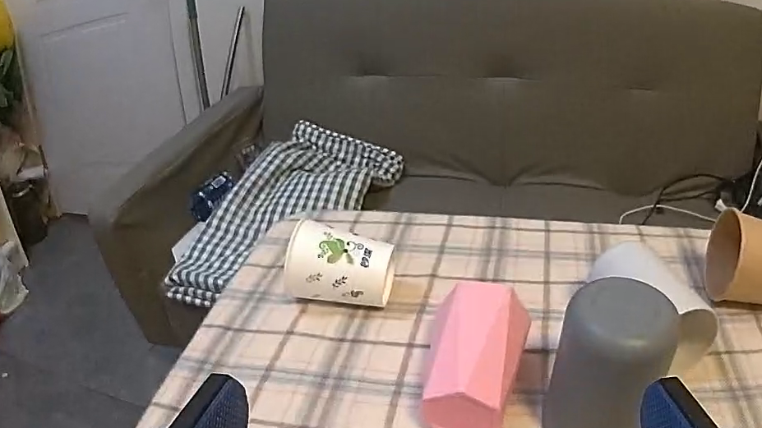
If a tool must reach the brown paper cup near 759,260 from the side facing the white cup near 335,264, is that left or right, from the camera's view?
left

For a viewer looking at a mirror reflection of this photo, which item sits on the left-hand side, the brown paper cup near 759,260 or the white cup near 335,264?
the brown paper cup

